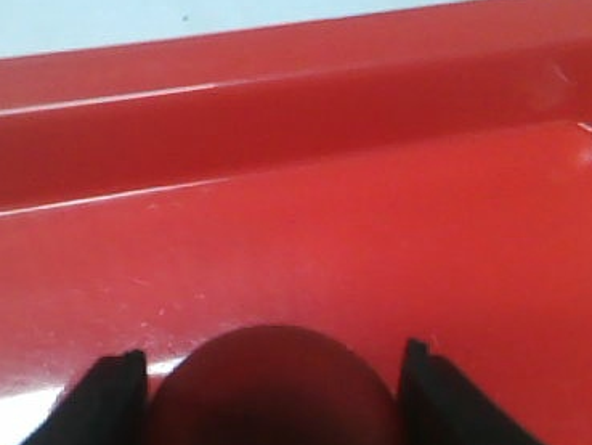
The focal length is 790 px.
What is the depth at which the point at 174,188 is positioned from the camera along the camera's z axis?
0.179 meters

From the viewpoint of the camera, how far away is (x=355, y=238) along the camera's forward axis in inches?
7.26

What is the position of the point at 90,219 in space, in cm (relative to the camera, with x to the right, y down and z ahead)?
(-4.6, -0.1, 17.5)

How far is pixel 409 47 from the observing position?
0.536ft

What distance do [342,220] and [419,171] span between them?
0.023 metres

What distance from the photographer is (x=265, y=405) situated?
99 millimetres

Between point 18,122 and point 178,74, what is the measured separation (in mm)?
32

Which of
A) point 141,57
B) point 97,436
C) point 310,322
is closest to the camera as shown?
point 97,436

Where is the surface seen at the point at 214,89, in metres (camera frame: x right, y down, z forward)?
(-0.016, -0.026, 0.156)

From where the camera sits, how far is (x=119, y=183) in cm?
17.5

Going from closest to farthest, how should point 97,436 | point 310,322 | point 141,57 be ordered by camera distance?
point 97,436, point 141,57, point 310,322

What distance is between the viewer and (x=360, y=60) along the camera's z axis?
6.34 inches

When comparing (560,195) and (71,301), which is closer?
(71,301)

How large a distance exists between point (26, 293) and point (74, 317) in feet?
0.038

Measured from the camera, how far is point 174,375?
104 millimetres

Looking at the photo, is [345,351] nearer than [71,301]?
Yes

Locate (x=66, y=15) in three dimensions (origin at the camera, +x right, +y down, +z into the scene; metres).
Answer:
(-0.053, -0.048, 0.183)

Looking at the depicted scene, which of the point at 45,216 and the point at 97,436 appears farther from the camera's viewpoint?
the point at 45,216

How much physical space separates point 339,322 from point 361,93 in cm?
5.1

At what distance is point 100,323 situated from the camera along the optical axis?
171 mm

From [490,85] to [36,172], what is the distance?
0.099 m

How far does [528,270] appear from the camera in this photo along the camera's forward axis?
19.0 cm

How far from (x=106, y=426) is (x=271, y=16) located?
0.128 metres
